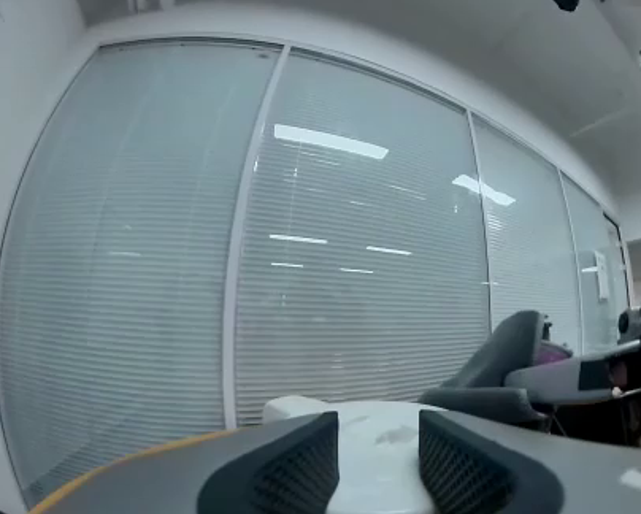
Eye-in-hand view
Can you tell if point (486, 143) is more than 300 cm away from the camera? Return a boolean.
false
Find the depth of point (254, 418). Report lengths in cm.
69 cm
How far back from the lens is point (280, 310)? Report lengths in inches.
31 in
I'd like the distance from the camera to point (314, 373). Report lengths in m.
0.76 m
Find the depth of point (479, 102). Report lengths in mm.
1370 mm
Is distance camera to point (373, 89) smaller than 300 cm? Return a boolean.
true
